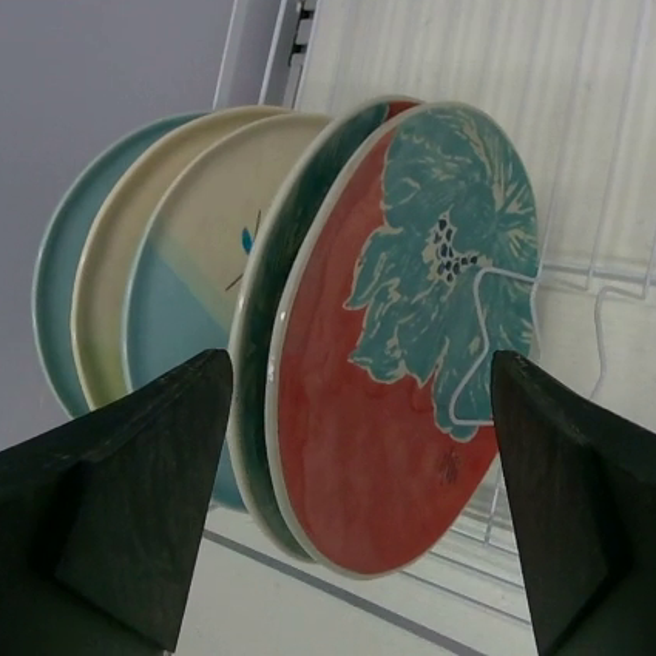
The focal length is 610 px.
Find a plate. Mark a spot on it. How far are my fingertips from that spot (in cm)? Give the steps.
Where the fingertips would meet: at (358, 360), depth ≈ 14.9 cm
Plate: at (375, 470), depth ≈ 26.3 cm
Forward = object depth − fingertip depth = 26.3 − 14.9 = 11.4 cm
Right of the fingertips ≈ 0.3 cm
Down from the fingertips ≈ 6.0 cm
Straight-line distance = √(forward² + right² + down²) = √(11.4² + 0.3² + 6.0²) = 12.9 cm
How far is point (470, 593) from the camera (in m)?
0.376
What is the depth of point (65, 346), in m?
0.269
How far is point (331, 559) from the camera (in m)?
0.232
